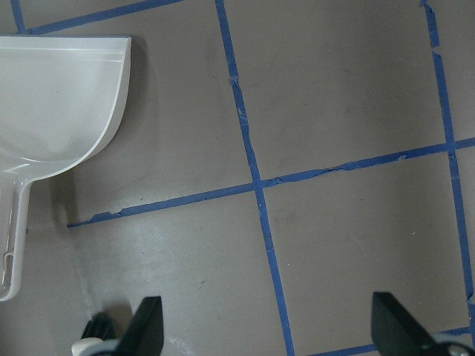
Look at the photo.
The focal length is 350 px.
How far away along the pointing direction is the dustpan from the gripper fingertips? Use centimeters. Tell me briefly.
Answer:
Around 27.9 centimetres forward.
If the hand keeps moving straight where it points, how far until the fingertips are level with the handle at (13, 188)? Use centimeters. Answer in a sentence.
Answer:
It's 22.5 centimetres.
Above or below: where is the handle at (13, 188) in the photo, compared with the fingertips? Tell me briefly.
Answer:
The handle at (13, 188) appears above the fingertips in the photo.
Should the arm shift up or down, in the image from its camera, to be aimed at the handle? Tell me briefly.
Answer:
Looks like up.
